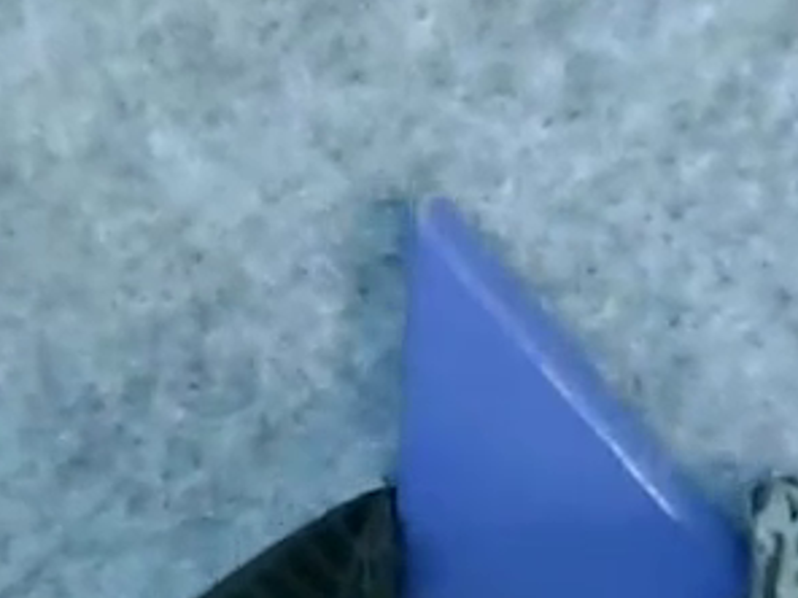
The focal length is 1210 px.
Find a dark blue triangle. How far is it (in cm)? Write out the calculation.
Location: (513, 475)
Opposite edges: (396, 500), (725, 510)
Size in the image = sqrt((725 - 396)^2 + (510 - 500)^2) = 329 px
Actual size: about 3.1 cm
Depth = focal length * actual size / size in the image = 1210 * 3.1 / 329 = 11.4 cm
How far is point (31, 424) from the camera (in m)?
0.115
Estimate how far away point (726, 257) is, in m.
0.106
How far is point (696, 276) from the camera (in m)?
0.107
